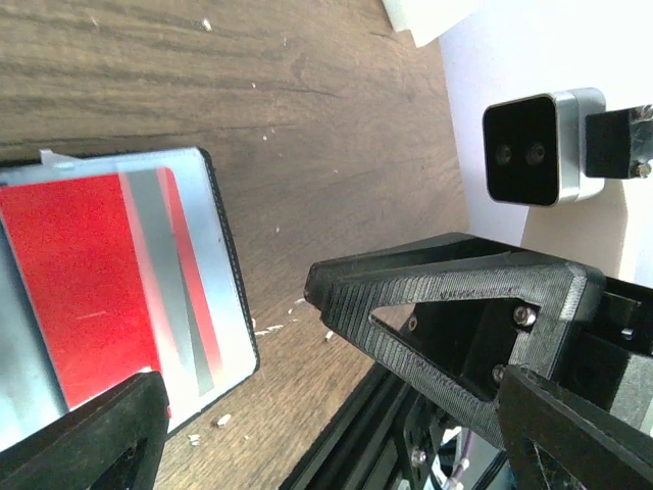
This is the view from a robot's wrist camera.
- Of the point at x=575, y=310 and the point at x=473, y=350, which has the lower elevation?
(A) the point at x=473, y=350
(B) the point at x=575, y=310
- (A)
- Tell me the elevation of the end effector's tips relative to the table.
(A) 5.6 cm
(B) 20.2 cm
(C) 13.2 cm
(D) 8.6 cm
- (D)
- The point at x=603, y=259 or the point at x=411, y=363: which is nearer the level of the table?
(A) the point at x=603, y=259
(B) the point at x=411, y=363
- (B)
